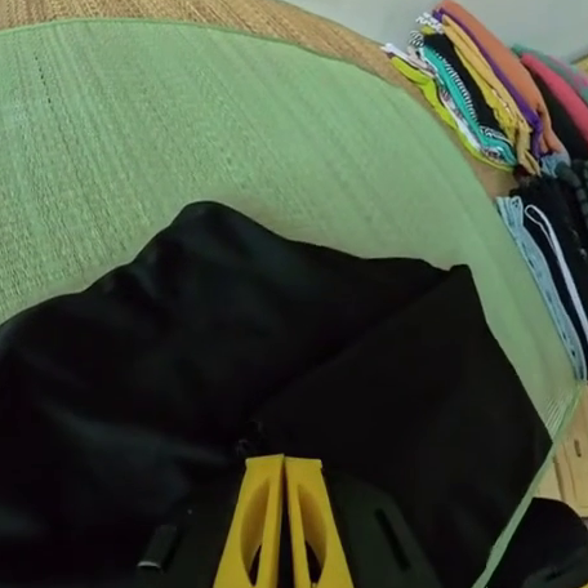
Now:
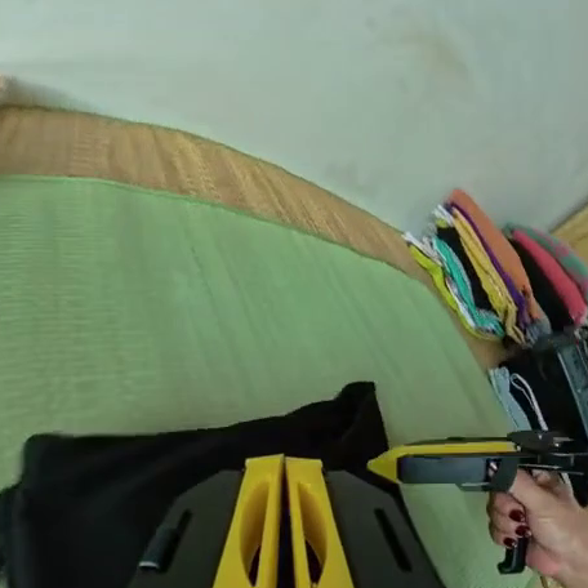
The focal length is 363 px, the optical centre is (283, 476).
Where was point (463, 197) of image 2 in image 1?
[456, 7]
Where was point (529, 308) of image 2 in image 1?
[545, 135]
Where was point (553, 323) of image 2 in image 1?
[574, 156]
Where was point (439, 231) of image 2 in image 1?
[426, 39]
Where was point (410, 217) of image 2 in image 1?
[389, 28]
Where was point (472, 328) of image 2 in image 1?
[476, 149]
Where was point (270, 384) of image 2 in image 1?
[135, 202]
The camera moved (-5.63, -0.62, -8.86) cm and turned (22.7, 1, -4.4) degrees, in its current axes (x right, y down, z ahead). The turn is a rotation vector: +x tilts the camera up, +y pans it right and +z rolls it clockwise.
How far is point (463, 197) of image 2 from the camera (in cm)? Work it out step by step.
Same point in image 1: (456, 7)
Lens distortion: too large to triangulate
Estimated depth ≈ 59.6 cm
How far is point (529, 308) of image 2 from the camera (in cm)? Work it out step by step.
Same point in image 1: (545, 135)
Lens distortion: too large to triangulate
Estimated depth ≈ 62.1 cm
